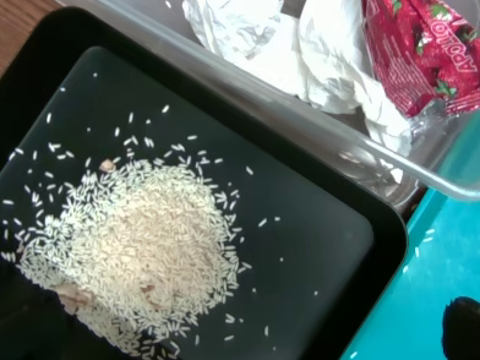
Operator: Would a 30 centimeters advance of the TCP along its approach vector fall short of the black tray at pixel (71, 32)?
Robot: no
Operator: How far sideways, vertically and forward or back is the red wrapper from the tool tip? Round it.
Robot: right by 10 centimeters / up by 3 centimeters / forward by 14 centimeters
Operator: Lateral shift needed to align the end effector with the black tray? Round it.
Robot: left by 13 centimeters
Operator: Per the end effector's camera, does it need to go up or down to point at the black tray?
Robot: up
